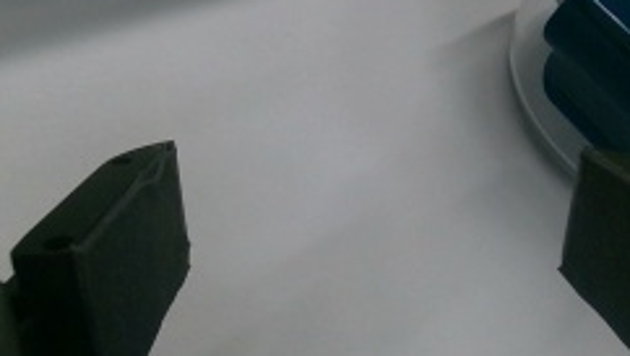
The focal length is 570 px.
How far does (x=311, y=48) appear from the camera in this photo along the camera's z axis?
0.21 meters

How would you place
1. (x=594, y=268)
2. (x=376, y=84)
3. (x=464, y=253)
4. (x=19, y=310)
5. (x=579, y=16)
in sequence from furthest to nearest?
(x=376, y=84) → (x=464, y=253) → (x=579, y=16) → (x=594, y=268) → (x=19, y=310)

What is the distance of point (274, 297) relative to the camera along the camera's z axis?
15.7cm

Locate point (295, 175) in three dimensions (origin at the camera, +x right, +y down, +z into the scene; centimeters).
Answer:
(-0.6, -0.1, 18.1)

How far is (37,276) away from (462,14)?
216 mm

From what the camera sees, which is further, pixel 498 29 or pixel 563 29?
pixel 498 29

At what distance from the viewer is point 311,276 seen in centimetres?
16.3

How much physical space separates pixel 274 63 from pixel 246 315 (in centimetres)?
9.5

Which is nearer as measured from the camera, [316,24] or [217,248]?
[217,248]

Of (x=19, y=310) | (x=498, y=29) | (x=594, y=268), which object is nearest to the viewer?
(x=19, y=310)

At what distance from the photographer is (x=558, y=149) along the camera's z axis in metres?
0.20

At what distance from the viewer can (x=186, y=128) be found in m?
0.18

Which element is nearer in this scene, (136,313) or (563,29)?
(136,313)

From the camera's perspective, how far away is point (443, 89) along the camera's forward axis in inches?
8.52

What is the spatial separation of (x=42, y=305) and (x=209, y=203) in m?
0.10

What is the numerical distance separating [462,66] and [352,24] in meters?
0.05

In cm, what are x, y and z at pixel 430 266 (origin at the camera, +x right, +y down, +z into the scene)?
(3.6, 2.7, 17.2)

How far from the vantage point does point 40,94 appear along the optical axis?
0.588 ft

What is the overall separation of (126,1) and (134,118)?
54mm

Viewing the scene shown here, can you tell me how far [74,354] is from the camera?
0.246 ft

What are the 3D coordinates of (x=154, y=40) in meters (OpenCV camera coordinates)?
(-0.056, -0.048, 0.201)

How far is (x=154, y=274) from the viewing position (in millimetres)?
93

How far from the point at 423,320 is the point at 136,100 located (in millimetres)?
113
